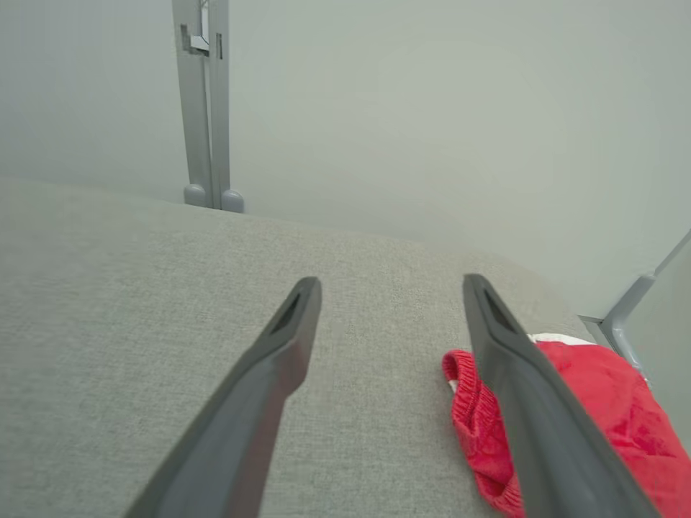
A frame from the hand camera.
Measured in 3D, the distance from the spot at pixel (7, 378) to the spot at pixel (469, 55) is 25 in.
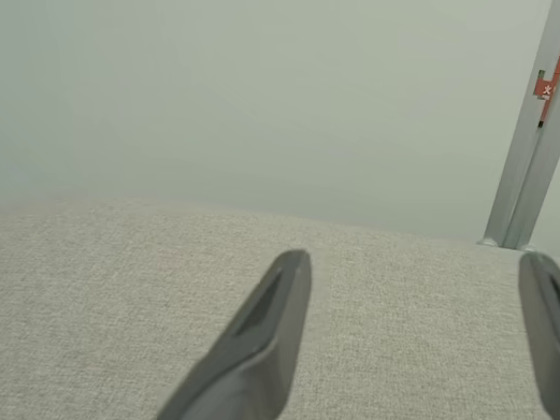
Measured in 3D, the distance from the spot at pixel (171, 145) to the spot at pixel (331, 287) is 19 in.
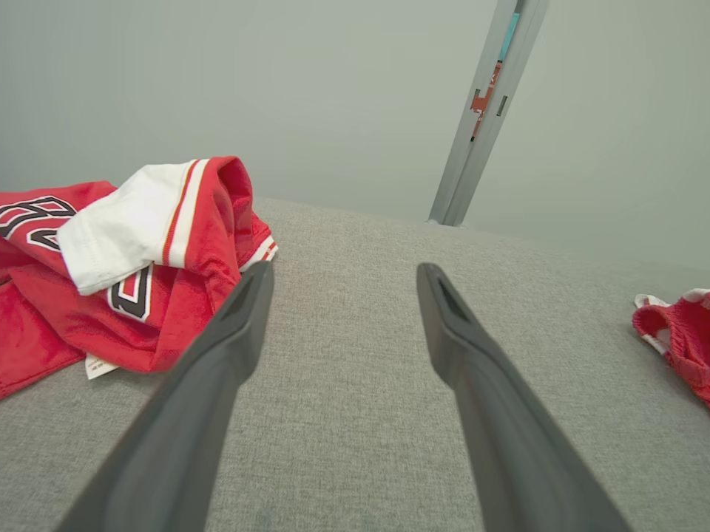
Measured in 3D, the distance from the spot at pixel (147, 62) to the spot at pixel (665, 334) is 31 in.
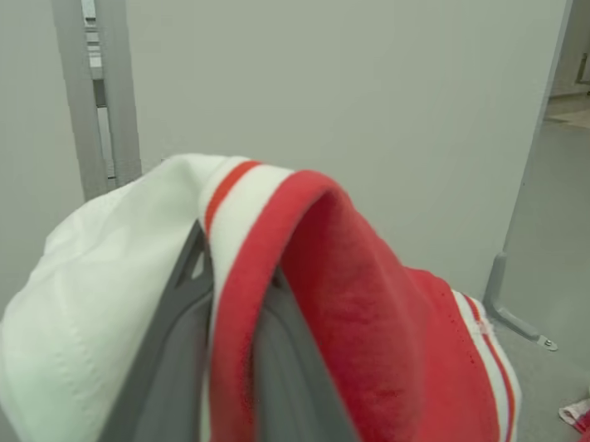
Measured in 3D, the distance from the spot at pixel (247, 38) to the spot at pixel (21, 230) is 16 in.
